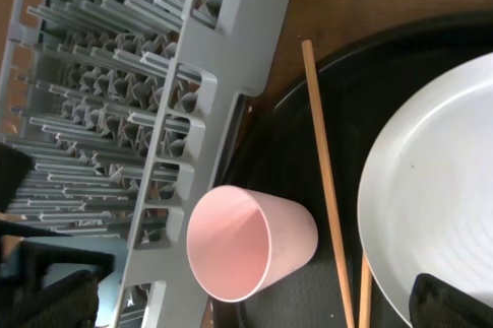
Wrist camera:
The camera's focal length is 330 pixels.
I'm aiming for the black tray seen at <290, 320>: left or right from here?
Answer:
right
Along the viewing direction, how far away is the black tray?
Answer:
about 28.1 cm
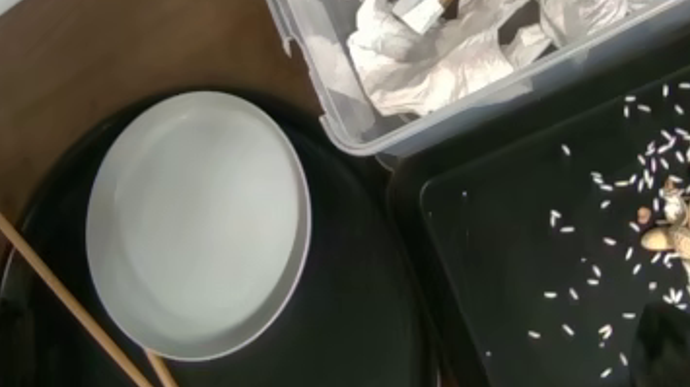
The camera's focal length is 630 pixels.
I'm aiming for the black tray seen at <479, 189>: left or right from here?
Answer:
right
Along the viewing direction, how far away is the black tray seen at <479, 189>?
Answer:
about 38.9 cm
